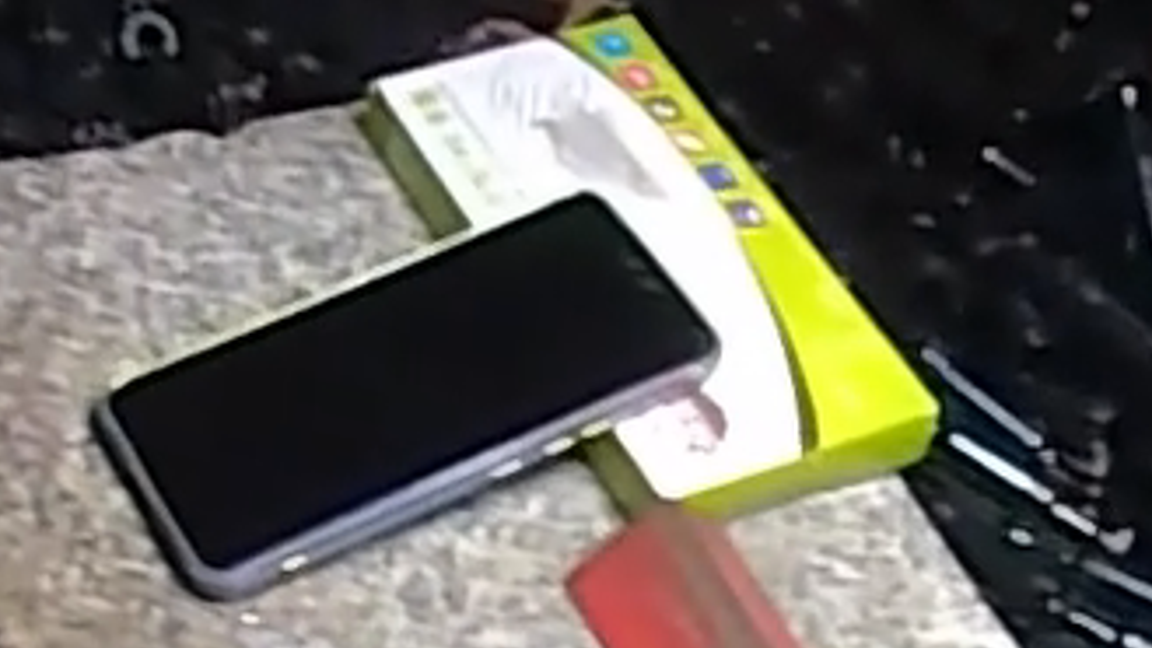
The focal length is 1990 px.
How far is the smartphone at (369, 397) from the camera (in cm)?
54.2
